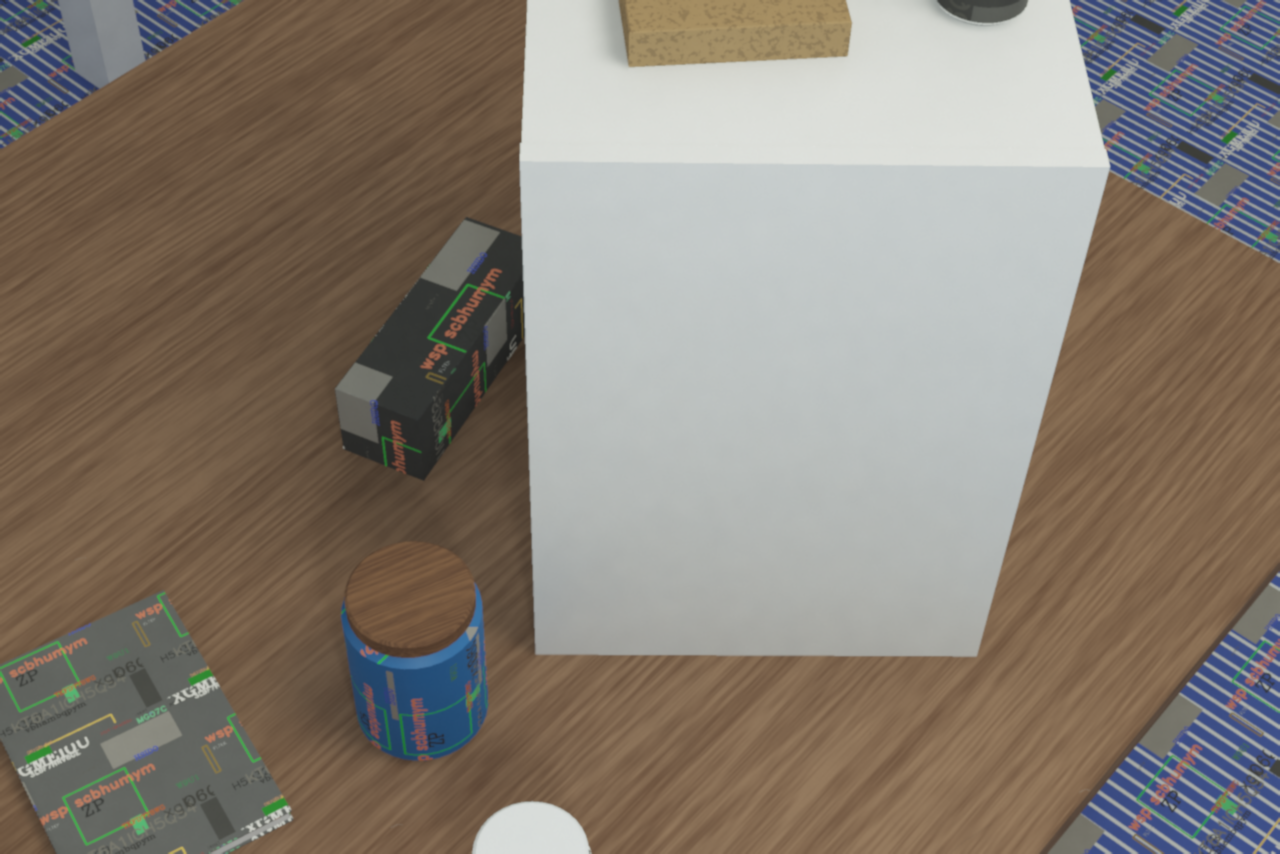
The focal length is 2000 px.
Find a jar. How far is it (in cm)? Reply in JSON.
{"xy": [416, 650], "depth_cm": 121.6}
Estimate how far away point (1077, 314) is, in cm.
159.0
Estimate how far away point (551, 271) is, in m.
1.085
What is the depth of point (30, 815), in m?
1.282
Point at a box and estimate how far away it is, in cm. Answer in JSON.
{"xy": [436, 352], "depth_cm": 145.4}
